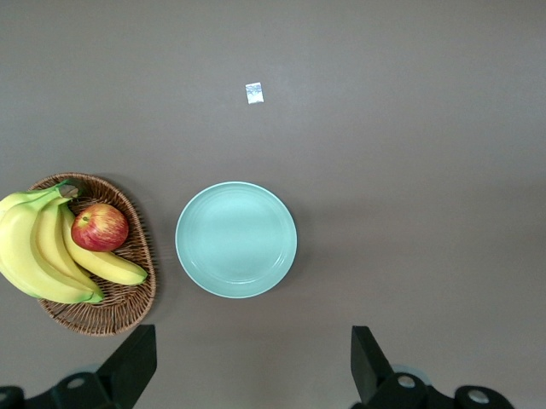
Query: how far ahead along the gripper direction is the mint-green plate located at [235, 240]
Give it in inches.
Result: 15.6 in
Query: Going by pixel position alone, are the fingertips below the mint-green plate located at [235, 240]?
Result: yes
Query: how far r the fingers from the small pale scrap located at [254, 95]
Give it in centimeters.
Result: 43.3 cm
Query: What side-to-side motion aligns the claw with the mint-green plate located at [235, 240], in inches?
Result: left 2.3 in
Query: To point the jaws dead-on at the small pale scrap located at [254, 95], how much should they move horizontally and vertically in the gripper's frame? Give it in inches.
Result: left 0.9 in and up 8.2 in
